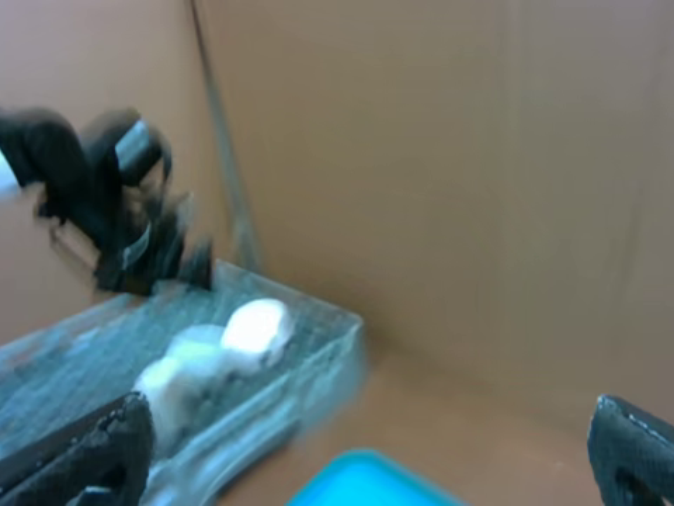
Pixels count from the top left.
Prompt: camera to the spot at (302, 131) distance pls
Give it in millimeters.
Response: 767 millimeters

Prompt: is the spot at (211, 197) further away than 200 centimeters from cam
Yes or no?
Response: no

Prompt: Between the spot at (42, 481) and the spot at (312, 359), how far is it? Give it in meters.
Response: 0.683 meters

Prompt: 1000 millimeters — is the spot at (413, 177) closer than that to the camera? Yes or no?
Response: yes

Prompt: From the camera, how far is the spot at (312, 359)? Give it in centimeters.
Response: 73.7 centimeters

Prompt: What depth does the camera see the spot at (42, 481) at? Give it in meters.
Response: 0.067 meters

